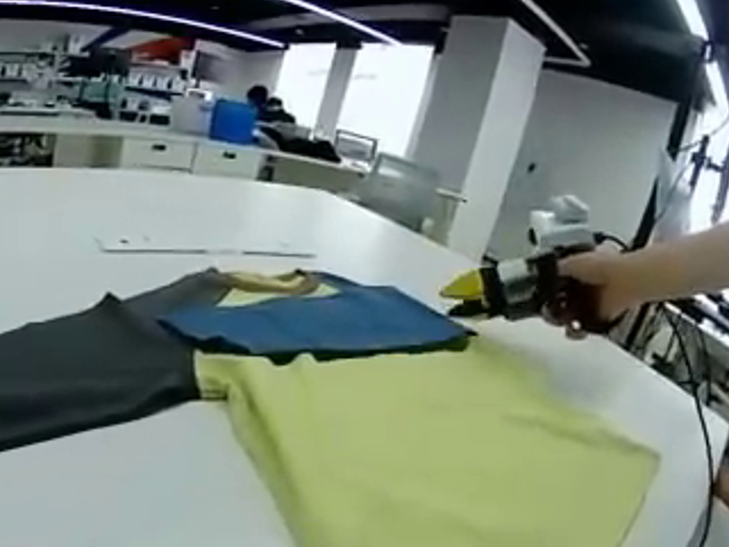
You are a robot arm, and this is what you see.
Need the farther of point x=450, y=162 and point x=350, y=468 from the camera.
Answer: point x=450, y=162
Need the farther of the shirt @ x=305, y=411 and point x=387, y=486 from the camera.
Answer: the shirt @ x=305, y=411
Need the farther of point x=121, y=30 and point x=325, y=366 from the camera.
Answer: point x=121, y=30
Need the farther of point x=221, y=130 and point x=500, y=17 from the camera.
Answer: point x=500, y=17
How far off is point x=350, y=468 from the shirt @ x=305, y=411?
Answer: roughly 0.05 m
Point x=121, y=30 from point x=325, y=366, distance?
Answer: roughly 7.40 m
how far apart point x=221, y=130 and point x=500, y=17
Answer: roughly 3.11 m
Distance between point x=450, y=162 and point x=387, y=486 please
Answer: roughly 4.56 m
